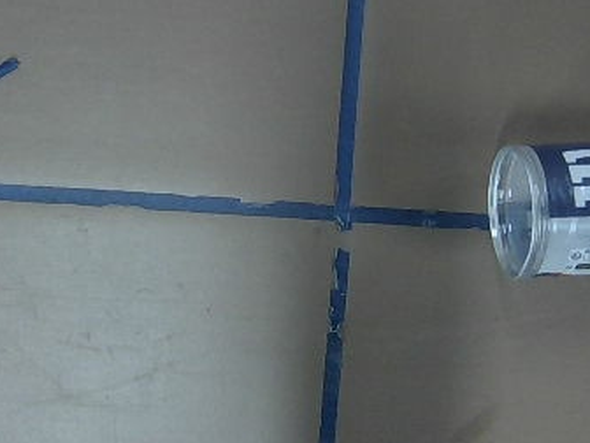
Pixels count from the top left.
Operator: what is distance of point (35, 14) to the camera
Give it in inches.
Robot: 18.6 inches
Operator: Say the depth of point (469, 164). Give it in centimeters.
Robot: 49.6 centimeters
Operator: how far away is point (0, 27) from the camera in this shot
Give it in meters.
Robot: 0.472 meters
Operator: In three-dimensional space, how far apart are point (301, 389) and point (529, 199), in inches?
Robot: 7.0 inches
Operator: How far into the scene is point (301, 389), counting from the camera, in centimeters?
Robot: 50.7 centimeters
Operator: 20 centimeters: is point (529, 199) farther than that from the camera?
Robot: yes
